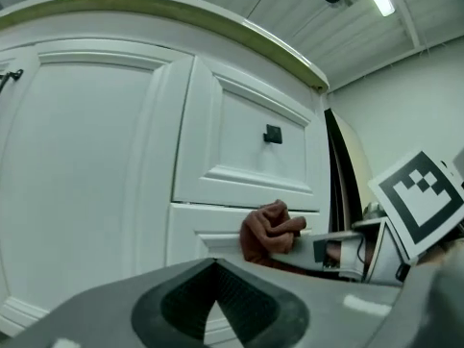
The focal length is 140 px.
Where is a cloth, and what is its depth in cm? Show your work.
Position in the image: (269, 231)
Opposite edges: (240, 232), (296, 237)
Size in the image = sqrt((296 - 240)^2 + (237 - 232)^2) = 56 px
Actual size ≈ 6.1 cm
Depth = focal length * actual size / size in the image = 140 * 6.1 / 56 = 15.2 cm
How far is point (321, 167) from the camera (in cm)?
27.4
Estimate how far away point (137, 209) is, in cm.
14.7
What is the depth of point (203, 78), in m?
0.18
